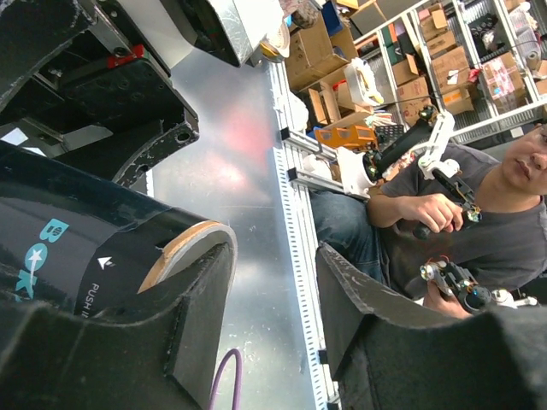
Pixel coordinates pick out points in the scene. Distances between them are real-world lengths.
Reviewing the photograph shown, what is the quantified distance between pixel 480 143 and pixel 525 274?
3.33 meters

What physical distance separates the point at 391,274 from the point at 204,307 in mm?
998

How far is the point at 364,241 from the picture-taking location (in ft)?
3.23

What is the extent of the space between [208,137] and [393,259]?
0.68 m

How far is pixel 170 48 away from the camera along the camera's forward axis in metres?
0.17

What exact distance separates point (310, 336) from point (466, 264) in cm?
50.7

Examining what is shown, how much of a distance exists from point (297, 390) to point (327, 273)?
2.043ft

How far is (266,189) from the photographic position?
738 millimetres

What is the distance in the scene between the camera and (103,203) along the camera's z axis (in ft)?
0.43

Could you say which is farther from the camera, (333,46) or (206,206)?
(333,46)

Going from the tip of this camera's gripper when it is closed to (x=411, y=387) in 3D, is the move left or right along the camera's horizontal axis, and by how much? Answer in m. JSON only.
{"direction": "right", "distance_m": 0.024}

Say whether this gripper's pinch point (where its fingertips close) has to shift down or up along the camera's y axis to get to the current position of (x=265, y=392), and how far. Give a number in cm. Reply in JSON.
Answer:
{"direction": "down", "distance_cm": 30.3}

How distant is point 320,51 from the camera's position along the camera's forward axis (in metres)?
2.44

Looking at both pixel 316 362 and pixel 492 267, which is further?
pixel 492 267

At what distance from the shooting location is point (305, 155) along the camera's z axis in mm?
917

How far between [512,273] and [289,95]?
0.76 meters

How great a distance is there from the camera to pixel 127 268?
0.382 feet

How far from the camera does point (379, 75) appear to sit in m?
3.99

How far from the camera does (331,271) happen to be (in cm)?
11.2

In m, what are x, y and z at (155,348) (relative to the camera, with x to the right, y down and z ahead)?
(-0.023, 0.027, 0.064)

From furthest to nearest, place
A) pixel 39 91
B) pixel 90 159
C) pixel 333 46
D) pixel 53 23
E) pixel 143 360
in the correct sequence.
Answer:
pixel 333 46 → pixel 90 159 → pixel 39 91 → pixel 53 23 → pixel 143 360

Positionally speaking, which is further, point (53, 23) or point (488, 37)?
point (488, 37)

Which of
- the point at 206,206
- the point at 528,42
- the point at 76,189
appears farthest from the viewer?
the point at 528,42

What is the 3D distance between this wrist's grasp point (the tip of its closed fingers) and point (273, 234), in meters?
0.57

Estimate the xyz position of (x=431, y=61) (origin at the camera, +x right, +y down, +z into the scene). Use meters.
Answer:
(1.764, -1.651, 3.721)

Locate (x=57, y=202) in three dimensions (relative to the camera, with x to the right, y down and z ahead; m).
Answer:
(-0.085, -0.002, 0.129)

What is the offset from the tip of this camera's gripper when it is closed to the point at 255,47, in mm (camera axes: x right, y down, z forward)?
(-7, -93, 2)
